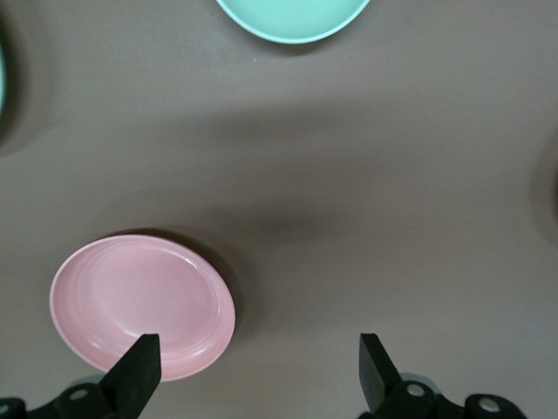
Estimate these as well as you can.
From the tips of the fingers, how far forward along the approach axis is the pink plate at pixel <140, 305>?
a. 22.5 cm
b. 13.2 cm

a

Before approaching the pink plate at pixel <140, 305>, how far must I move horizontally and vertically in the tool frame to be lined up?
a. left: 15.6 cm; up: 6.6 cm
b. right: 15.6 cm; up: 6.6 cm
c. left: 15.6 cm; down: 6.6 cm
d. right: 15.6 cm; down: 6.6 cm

c

